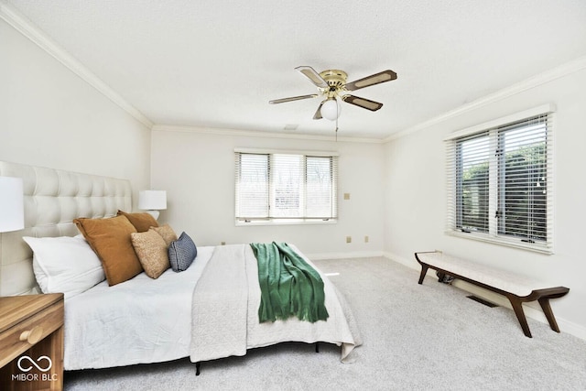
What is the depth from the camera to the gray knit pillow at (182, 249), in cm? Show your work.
Edges: (182, 232), (182, 271)
Actual size parallel to the image plane ≈ 36.1 cm
Apparent size = 271 - 232 = 39 px
Focal length ≈ 250 px
Depth = focal length · actual size / apparent size = 250 · 36.1 / 39 = 231.4 cm
